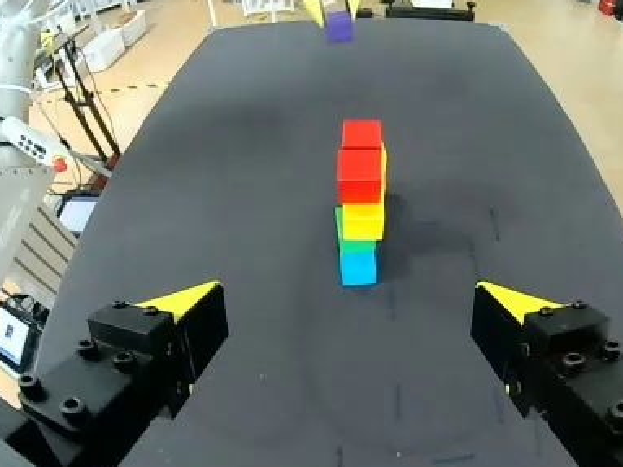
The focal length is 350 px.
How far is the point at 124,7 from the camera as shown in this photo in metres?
3.178

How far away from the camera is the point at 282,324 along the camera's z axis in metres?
0.300

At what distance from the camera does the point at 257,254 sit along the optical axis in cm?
34.3

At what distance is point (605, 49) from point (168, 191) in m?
3.401

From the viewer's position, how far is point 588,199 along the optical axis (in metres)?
0.317

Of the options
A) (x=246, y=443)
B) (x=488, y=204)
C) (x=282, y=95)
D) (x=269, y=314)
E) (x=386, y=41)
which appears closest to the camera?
(x=246, y=443)

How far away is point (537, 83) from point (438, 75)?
0.601 feet

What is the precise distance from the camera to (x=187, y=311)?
90 millimetres

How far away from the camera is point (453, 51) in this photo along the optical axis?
0.522 metres

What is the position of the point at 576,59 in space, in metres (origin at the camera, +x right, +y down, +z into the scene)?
(1.980, -1.235, 1.764)

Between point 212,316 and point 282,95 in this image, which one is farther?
point 282,95

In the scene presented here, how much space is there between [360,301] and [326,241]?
0.236 feet

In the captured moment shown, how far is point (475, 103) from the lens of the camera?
436mm

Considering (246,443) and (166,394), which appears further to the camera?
(246,443)

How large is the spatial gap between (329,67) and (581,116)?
1.798 m

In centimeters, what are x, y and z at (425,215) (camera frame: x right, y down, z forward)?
(11.7, -1.7, 34.3)

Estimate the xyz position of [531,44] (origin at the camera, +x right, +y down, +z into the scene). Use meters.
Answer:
(1.638, -1.373, 1.908)

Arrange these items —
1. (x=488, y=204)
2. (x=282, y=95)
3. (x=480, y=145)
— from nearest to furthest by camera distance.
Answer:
1. (x=488, y=204)
2. (x=480, y=145)
3. (x=282, y=95)

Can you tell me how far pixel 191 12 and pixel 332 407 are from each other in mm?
3669

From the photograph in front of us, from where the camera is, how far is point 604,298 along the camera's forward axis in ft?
0.822

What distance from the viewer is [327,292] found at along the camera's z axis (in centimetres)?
31.2

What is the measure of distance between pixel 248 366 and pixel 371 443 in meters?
0.119

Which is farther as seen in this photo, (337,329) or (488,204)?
(488,204)
